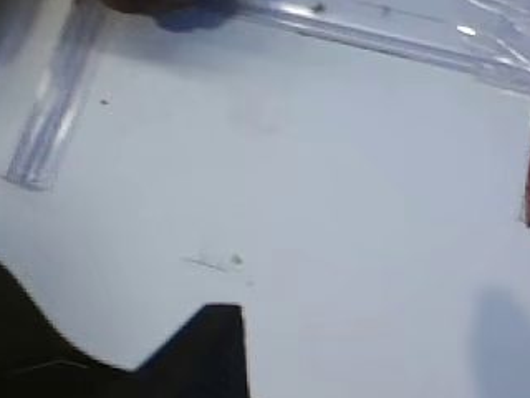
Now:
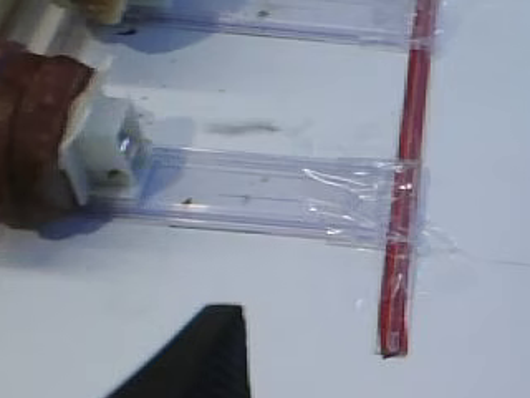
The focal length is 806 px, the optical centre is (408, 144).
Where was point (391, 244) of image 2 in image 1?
out of view
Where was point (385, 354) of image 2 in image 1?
[529, 222]
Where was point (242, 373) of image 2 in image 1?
on the gripper
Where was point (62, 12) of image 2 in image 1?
out of view
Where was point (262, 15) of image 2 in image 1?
out of view
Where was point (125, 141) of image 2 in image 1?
out of view
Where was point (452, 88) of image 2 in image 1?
out of view
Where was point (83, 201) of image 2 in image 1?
out of view
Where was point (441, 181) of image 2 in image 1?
out of view
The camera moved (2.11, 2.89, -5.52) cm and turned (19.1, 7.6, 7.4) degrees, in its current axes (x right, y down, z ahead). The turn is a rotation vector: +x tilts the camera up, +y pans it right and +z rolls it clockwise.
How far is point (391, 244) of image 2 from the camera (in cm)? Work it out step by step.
In image 1: out of view, so can't triangulate
Depth by eye: about 32.7 cm
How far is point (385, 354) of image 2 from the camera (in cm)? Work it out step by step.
In image 1: (529, 222)
Lens distortion: small
Without the rotation = (529, 222) rotated by (-19.1, -7.6, -7.4) degrees = (455, 499)
Disparity in y = 499 - 354 = 145 px
Pixels from centre = 499 - 144 = 355 px
Depth = (focal length * move down - pixels from centre * move ahead) / disparity = (806 * 2.89 - 355 * (-5.52)) / 145 = (2329.34 - (-1959.6)) / 145 = 4288.94 / 145 = 29.6 cm
